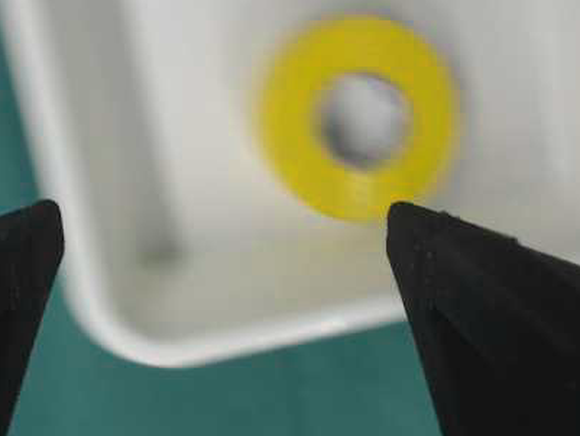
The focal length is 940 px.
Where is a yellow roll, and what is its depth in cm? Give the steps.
Position in the image: (360, 118)
Endpoints: (359, 16), (359, 219)
Size in pixels = 219 - 16 = 203 px
True size ~ 7.3 cm
Depth = focal length * true size / size in pixels = 940 * 7.3 / 203 = 33.8 cm
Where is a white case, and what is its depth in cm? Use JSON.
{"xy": [123, 125], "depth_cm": 33.9}
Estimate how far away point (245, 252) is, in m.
0.36
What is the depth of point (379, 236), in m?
0.36
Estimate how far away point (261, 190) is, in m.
0.35
